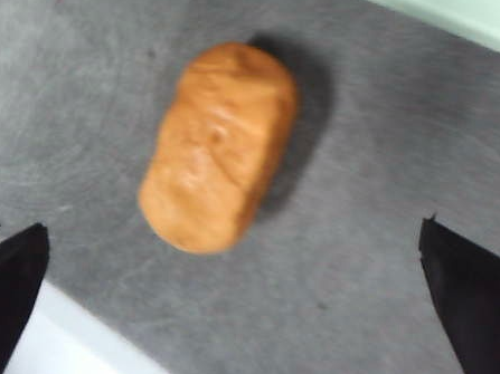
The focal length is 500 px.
- How far are the gripper fingertips from the orange-brown potato at (x=226, y=125)?
- The orange-brown potato at (x=226, y=125) is 8.0 cm away.
